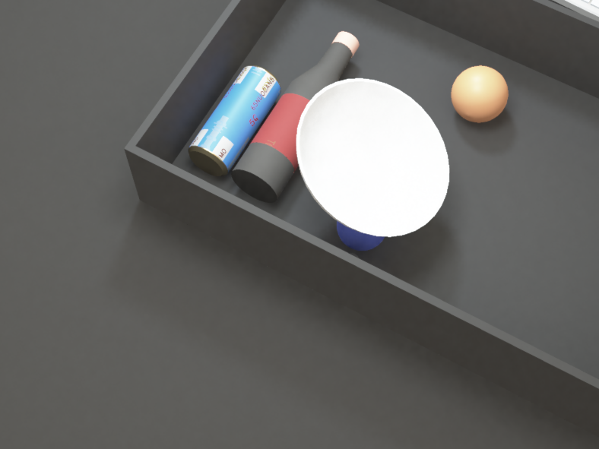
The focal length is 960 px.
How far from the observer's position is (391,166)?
3.518 feet

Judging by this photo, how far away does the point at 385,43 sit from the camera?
1.211 meters

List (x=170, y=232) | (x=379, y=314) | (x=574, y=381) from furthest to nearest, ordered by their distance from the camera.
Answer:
1. (x=170, y=232)
2. (x=379, y=314)
3. (x=574, y=381)

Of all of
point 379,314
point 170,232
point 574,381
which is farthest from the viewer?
point 170,232

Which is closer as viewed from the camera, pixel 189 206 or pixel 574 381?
pixel 574 381

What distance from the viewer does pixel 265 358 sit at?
1.035 metres

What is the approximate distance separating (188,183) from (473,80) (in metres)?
0.361

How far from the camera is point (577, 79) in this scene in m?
1.170

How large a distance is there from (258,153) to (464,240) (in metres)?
0.256

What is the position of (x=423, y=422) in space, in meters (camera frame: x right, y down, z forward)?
(0.130, 0.208, 1.008)

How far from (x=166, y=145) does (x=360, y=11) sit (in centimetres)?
32.7

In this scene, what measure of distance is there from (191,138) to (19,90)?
0.225 metres

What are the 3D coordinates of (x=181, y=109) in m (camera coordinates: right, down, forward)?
(-0.133, -0.130, 1.079)

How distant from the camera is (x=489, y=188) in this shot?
1.124 meters

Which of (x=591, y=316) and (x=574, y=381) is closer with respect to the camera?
(x=574, y=381)

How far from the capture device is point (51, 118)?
116.1cm

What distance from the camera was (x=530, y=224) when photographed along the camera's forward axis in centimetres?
110.5

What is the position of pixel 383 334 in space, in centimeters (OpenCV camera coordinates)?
(9.2, 12.0, 104.9)

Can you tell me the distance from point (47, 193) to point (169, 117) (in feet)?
0.593

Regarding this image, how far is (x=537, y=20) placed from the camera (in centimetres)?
112.1

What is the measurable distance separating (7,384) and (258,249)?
303 millimetres

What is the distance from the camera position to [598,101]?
1178 mm
